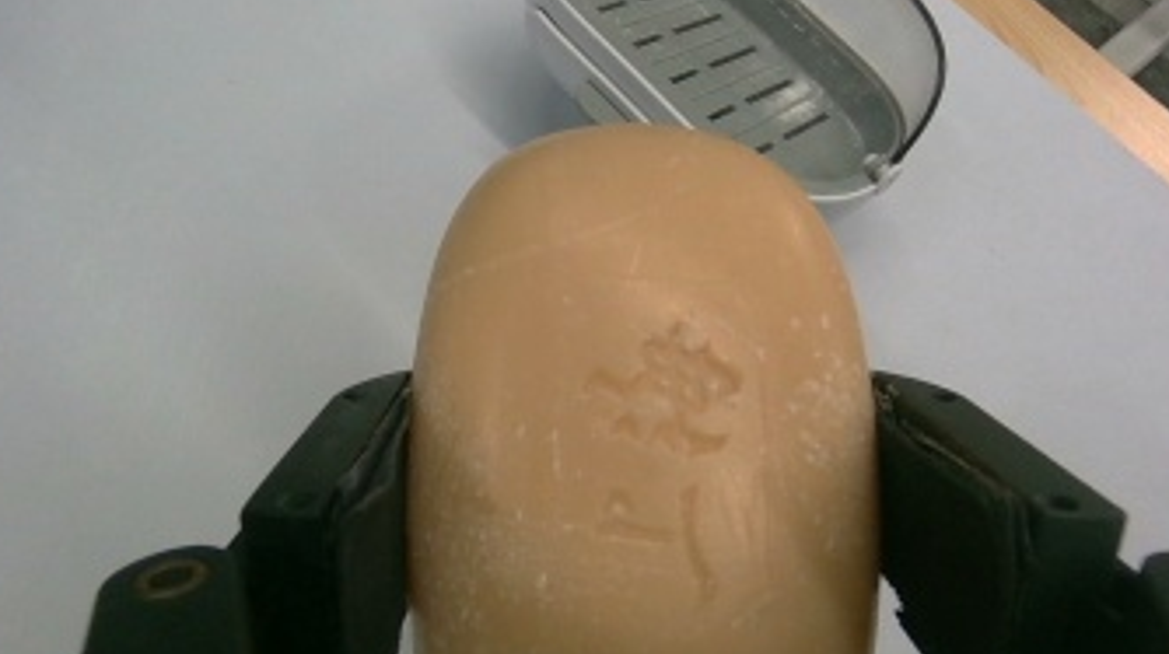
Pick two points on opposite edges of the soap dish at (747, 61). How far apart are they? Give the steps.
Real size: about 10.7 cm
Opposite edges: (561, 85), (943, 85)
Size in the image = 943 - 561 = 382 px
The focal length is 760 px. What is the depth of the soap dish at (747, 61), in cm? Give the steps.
Distance from the camera = focal length * real size / size in the image = 760 * 10.7 / 382 = 21.3 cm
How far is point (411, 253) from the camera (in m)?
0.235
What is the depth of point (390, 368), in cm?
22.2
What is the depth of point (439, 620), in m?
0.081
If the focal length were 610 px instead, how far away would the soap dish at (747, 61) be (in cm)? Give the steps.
Distance from the camera = focal length * real size / size in the image = 610 * 10.7 / 382 = 17.1 cm
